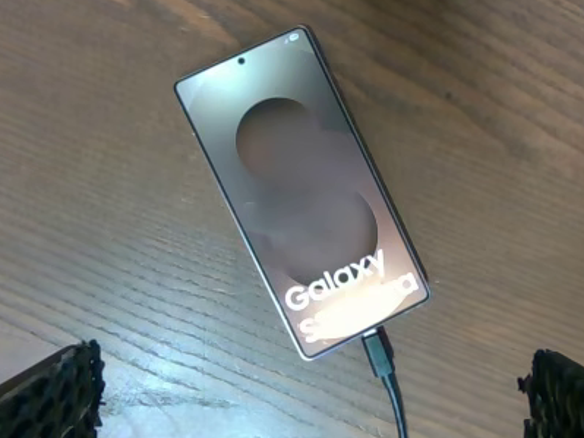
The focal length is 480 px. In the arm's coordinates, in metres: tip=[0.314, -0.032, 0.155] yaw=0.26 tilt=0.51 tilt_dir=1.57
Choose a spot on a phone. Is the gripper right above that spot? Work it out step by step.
Phone: at (300, 185)
Going straight down, the gripper lands at: (281, 283)
Gap right in the picture: about 0.010 m
Gap up in the picture: about 0.052 m
Picture right, in the arm's axes = (cos(yaw), sin(yaw)) = (cos(0.26), sin(0.26)) = (0.966, 0.257)
Picture up, in the arm's axes = (-sin(yaw), cos(yaw)) = (-0.257, 0.966)
Move = gap right * picture right + gap up * picture up = 0.010 * (0.966, 0.257) + 0.052 * (-0.257, 0.966) = (-0.004, 0.053) m
New position = tip + move = (0.314, -0.032) + (-0.004, 0.053) = (0.310, 0.021) m
Distance to move = sqrt((-0.004)^2 + 0.053^2) = 0.053 m
Lined up (within 0.02 m)? 0.053 >= 0.02, so no
